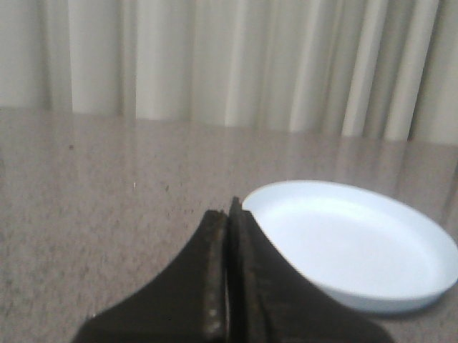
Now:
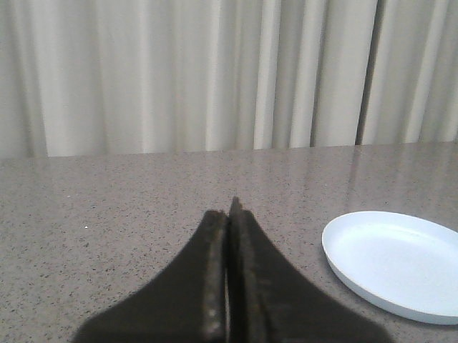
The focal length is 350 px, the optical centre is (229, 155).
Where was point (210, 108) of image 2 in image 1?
[299, 84]
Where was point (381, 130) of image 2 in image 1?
out of view
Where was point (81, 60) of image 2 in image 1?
[178, 24]
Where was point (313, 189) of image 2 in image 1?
[415, 174]
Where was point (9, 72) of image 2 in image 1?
[113, 31]
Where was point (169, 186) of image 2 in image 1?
[251, 152]
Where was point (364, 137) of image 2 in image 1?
out of view
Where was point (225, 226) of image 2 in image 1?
on the gripper
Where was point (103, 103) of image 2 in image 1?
[193, 71]
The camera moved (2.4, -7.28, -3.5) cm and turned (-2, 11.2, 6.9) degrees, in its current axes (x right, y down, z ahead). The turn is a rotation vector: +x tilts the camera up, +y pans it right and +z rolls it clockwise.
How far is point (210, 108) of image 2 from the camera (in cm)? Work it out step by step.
In image 1: (299, 84)
Lens distortion: small
With the camera's turn undone = (299, 84) rotated by (2, -11.2, -6.9) degrees = (220, 69)
Shift in y = 69 - 108 = -39 px
Pixels from centre = 69 - 155 = -86 px
Depth = (focal length * move down - pixels from centre * move ahead) / shift = (350 * (-7.28) - (-86) * (-3.5)) / (-39) = (-2548 - 301) / (-39) = -2849 / (-39) = 73.1 cm
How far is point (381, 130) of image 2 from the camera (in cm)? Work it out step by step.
In image 1: out of view, so can't triangulate
Estimated depth ~ 85.0 cm
